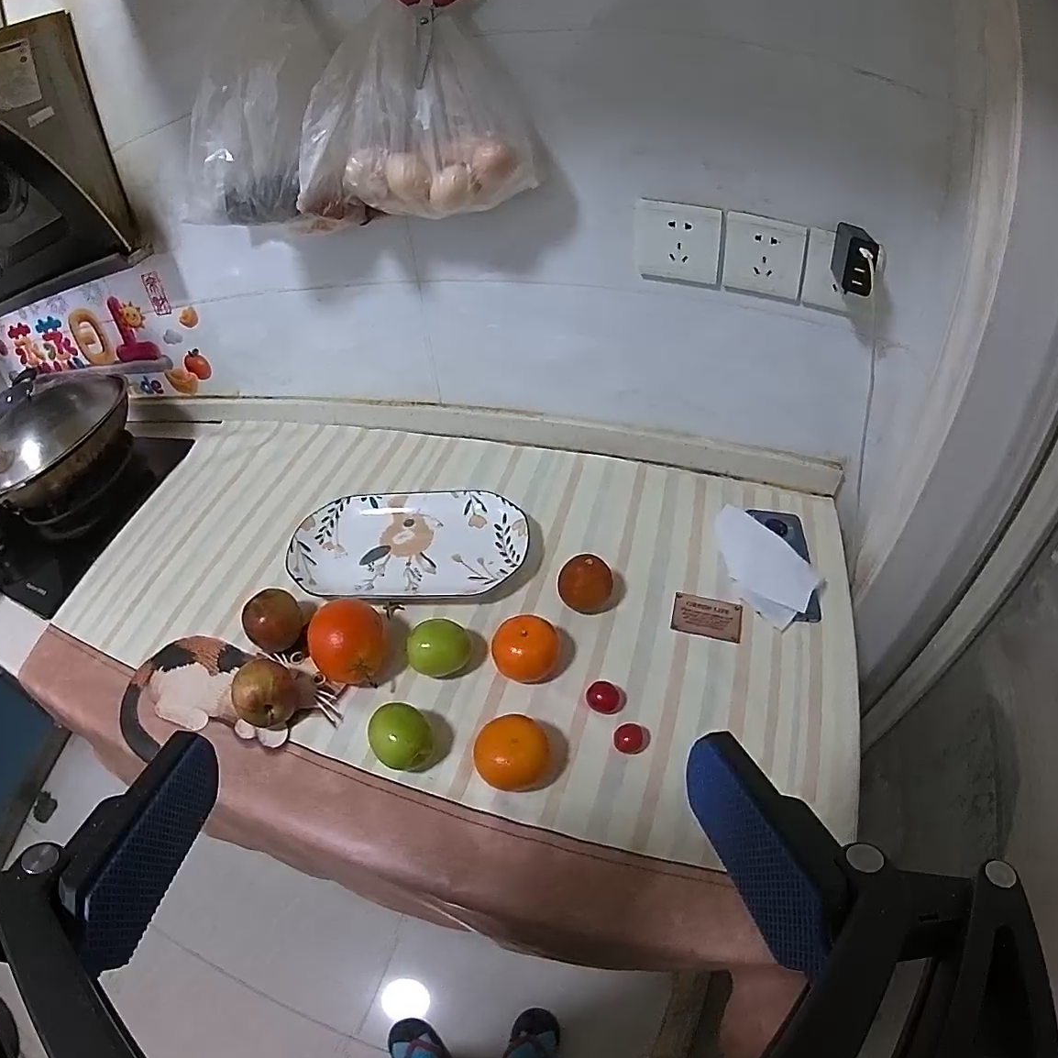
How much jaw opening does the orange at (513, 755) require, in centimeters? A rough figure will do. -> 6 centimeters
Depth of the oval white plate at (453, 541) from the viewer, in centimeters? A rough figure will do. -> 64 centimeters
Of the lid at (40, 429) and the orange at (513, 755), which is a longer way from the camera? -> the lid
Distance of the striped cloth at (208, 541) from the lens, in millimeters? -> 717 millimeters
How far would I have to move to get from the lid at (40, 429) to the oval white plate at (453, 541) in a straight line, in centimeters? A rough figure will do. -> 66 centimeters
